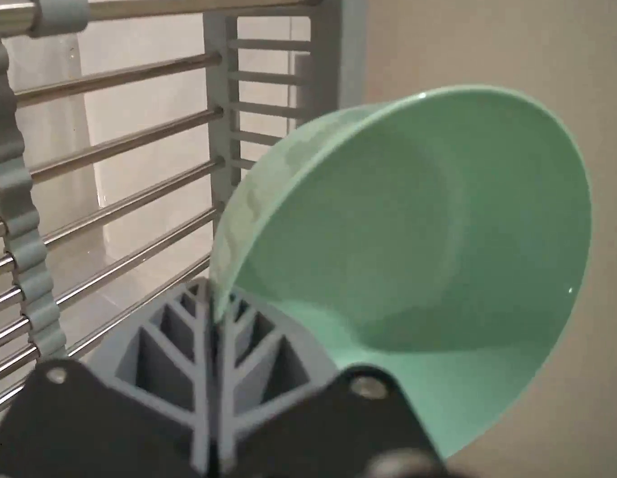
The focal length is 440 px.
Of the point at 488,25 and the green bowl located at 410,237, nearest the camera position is the green bowl located at 410,237.
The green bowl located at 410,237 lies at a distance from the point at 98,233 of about 31 centimetres.
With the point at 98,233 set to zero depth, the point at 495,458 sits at 73 centimetres.
